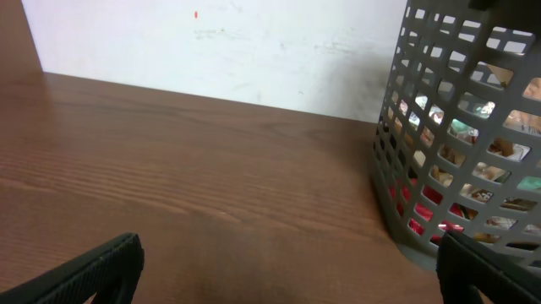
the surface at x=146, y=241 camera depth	11 inches
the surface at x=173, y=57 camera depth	23 inches
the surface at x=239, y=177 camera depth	15 inches
